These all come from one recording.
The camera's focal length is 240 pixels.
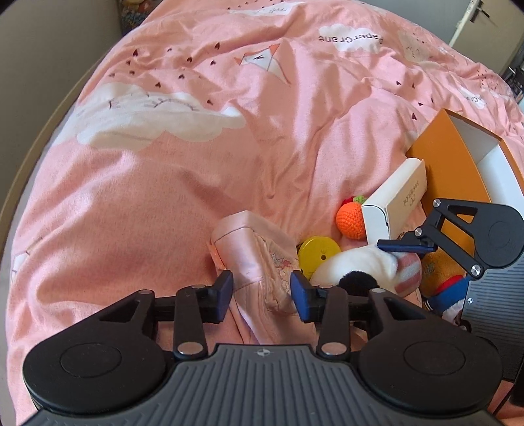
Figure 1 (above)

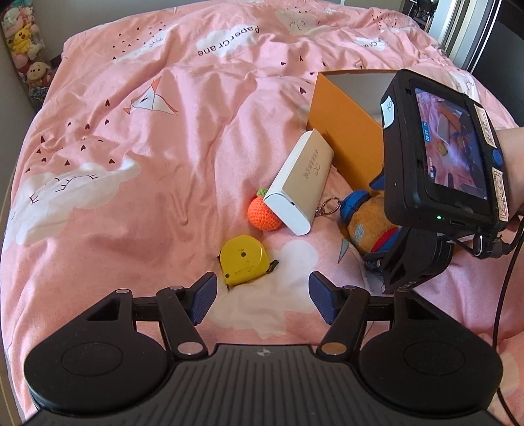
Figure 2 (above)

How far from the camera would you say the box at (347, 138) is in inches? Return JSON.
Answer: {"answer_in": 11.7}
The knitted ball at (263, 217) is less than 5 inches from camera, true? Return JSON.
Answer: {"answer": false}
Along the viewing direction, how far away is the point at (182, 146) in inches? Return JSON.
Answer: {"answer_in": 13.0}
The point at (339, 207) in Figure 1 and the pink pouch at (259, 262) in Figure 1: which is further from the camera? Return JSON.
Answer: {"answer": "point at (339, 207) in Figure 1"}
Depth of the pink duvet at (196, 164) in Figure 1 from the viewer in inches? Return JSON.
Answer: {"answer_in": 7.7}
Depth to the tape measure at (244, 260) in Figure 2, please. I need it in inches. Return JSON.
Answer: {"answer_in": 10.2}
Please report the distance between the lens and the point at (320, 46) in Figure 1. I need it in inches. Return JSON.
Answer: {"answer_in": 16.7}
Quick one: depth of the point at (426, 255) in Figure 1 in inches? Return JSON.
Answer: {"answer_in": 9.2}
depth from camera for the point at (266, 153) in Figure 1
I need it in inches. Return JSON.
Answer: {"answer_in": 11.2}
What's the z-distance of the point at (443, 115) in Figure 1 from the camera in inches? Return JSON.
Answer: {"answer_in": 9.6}
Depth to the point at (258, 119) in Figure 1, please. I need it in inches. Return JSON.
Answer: {"answer_in": 11.6}
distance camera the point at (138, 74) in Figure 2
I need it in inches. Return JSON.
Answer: {"answer_in": 15.7}
